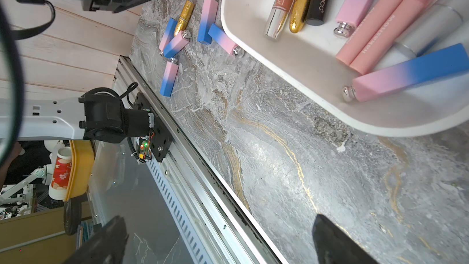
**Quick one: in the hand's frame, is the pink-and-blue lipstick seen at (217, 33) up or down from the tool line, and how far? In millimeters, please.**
Roughly 60 mm up.

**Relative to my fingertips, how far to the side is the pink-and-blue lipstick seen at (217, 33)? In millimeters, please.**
Close to 11 mm to the left.

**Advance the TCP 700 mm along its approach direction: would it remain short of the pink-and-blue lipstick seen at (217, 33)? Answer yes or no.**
No

